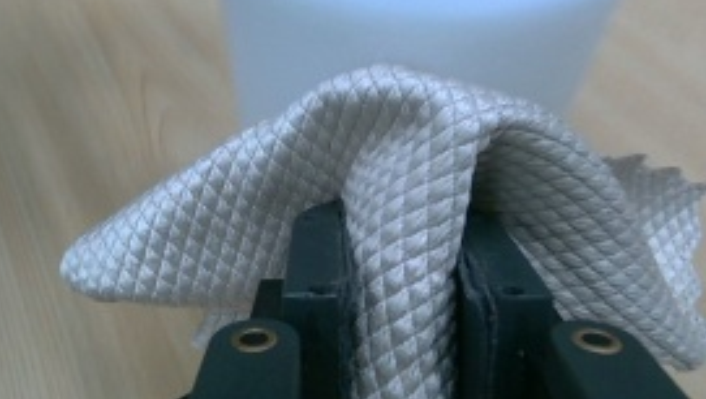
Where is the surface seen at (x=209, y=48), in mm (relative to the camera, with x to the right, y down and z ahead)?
(-69, -72, 271)

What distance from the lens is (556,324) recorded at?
74mm

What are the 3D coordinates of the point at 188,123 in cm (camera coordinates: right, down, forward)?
(-7.0, -3.2, 24.0)

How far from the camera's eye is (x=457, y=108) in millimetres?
83

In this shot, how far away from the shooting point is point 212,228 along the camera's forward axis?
99 millimetres

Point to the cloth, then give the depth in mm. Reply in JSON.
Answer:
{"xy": [405, 176], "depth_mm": 85}

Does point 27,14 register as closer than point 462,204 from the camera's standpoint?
No

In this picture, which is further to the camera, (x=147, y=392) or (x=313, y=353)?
(x=147, y=392)

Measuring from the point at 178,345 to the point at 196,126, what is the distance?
0.099 m

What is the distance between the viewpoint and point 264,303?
0.085 meters

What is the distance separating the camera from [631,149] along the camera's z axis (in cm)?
23.6

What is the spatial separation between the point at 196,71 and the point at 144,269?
0.176 meters

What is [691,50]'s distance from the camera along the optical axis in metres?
0.279

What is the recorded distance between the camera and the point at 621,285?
9.7 centimetres

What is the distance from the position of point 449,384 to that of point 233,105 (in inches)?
7.53

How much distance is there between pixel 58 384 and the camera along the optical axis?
0.170 meters

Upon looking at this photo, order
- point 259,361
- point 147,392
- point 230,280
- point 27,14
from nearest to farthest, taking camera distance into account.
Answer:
point 259,361, point 230,280, point 147,392, point 27,14
